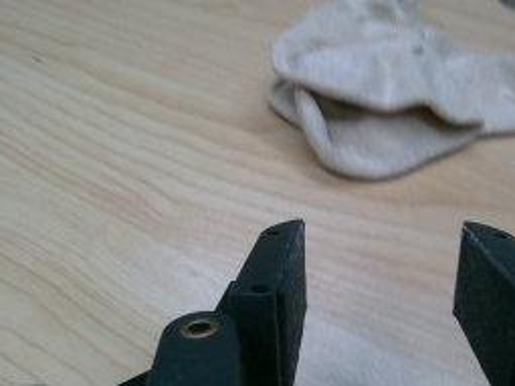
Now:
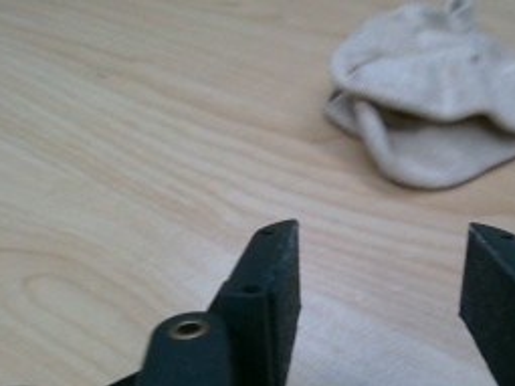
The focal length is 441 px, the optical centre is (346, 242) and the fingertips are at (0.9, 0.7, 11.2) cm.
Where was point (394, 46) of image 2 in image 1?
[336, 36]
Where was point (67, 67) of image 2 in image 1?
[0, 50]
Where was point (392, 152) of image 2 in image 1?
[331, 142]
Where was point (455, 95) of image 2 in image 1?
[396, 86]
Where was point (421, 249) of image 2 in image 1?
[354, 239]
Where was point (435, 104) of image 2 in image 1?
[375, 94]
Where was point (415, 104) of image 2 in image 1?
[355, 94]
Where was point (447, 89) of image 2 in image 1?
[388, 80]
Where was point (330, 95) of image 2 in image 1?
[273, 85]
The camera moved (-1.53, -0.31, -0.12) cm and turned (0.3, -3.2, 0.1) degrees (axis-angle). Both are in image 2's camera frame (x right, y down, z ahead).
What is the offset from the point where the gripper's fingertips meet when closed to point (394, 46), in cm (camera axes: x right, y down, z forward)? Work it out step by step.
Same point in image 1: (336, 36)
Lens distortion: small
With the camera's turn undone = (336, 36) rotated by (-0.3, 3.2, -0.1) degrees = (360, 39)
Disparity in x = 360 - 394 = -34 px
Pixels from centre = 360 - 346 = 14 px
Depth = (focal length * move right - pixels from centre * move ahead) / disparity = (441 * (-1.53) - 14 * (-0.12)) / (-34) = (-674.73 - (-1.68)) / (-34) = -673.05 / (-34) = 19.8 cm
Right of the camera = (x - centre x) * depth / focal length = (394 - 346) * 19.8 / 441 = 2.2 cm
Down from the camera = (y - centre y) * depth / focal length = (46 - 242) * 19.8 / 441 = -8.8 cm
From the fingertips = (right, down, depth) - fingertips = (2.2, -8.8, 19.8) - (0.9, 0.7, 11.2) = (1.3, -9.5, 8.6) cm
Between the fingers? no
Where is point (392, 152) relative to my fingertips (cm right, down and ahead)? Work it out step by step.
Same point in image 1: (331, 142)
Lens distortion: small
With the camera's turn undone = (331, 142) rotated by (-0.3, 3.2, -0.1) degrees = (355, 144)
Disparity in x = 355 - 392 = -37 px
Pixels from centre = 355 - 346 = 9 px
Depth = (focal length * move right - pixels from centre * move ahead) / disparity = (441 * (-1.53) - 9 * (-0.12)) / (-37) = (-674.73 - (-1.08)) / (-37) = -673.65 / (-37) = 18.2 cm
Right of the camera = (x - centre x) * depth / focal length = (392 - 346) * 18.2 / 441 = 1.9 cm
Down from the camera = (y - centre y) * depth / focal length = (152 - 242) * 18.2 / 441 = -3.7 cm
From the fingertips = (right, down, depth) - fingertips = (1.9, -3.7, 18.2) - (0.9, 0.7, 11.2) = (1.0, -4.4, 7.0) cm
Between the fingers? no
